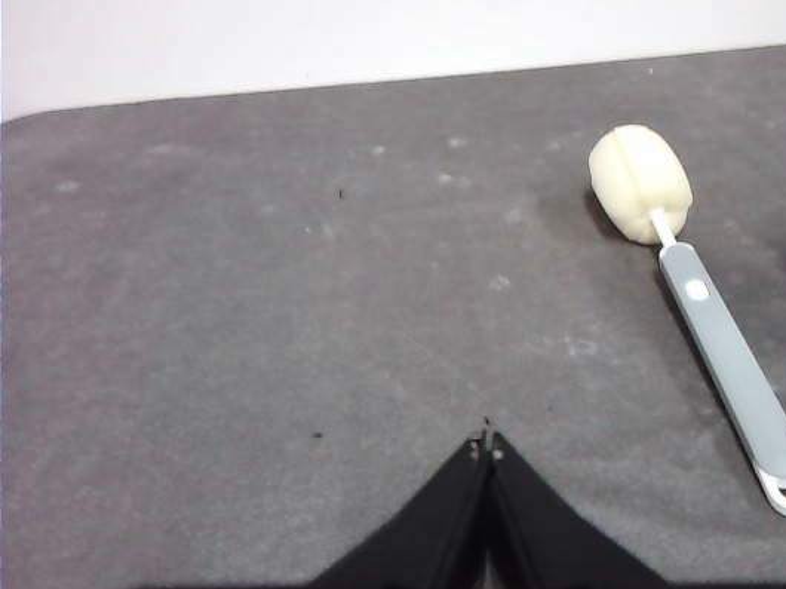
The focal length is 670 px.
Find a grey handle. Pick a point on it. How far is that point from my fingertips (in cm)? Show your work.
Where the fingertips would meet: at (485, 456), depth ≈ 13.3 cm
Grey handle: at (776, 451), depth ≈ 25.2 cm
Ahead = object depth - fingertip depth = 25.2 - 13.3 = 11.9 cm
Right of the fingertips ≈ 10.8 cm
Down from the fingertips ≈ 2.2 cm
Straight-line distance = sqrt(ahead^2 + right^2 + down^2) = sqrt(11.9^2 + 10.8^2 + 2.2^2) = 16.2 cm
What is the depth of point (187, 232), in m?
0.44
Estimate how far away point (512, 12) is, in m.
0.67
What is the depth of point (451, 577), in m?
0.09
